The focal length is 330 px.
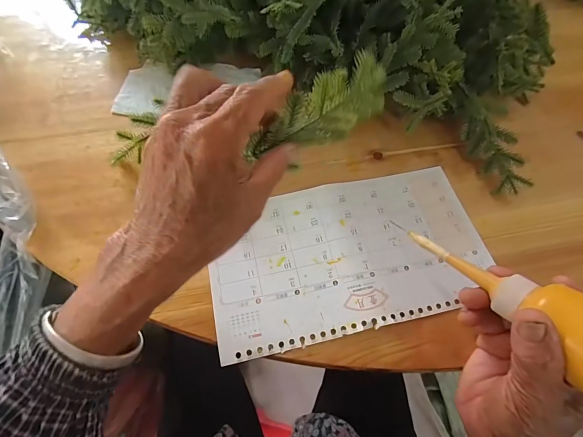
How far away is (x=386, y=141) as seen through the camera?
1.220ft

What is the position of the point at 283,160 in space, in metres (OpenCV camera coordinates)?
(-0.005, -0.039, 0.219)

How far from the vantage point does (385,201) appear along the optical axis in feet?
1.07

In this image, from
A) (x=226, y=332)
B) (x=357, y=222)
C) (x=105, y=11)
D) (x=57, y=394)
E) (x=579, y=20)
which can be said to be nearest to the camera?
(x=57, y=394)

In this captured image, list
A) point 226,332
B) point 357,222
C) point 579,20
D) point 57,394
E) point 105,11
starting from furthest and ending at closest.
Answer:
point 579,20, point 105,11, point 357,222, point 226,332, point 57,394

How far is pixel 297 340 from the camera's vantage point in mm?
262

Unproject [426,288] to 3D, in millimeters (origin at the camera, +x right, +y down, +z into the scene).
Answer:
(116, 61, 284)

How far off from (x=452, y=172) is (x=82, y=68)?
449 millimetres

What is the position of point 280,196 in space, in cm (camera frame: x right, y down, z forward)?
(-1.1, -2.2, 32.5)

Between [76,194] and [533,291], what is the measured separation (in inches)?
15.06

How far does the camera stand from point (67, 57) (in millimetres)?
403

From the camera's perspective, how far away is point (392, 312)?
10.66 inches

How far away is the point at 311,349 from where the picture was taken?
0.855 feet

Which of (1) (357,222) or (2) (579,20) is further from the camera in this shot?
(2) (579,20)

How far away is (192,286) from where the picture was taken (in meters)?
0.28

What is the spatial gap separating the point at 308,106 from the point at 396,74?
16.0cm

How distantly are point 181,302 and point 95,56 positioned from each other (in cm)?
33.6

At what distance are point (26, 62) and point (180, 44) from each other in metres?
0.20

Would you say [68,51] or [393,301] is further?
[68,51]

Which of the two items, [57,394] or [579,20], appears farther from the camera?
[579,20]

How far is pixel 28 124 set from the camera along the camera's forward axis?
35.0 centimetres

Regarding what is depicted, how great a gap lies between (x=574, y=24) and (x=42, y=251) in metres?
0.76

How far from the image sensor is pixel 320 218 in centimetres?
31.1
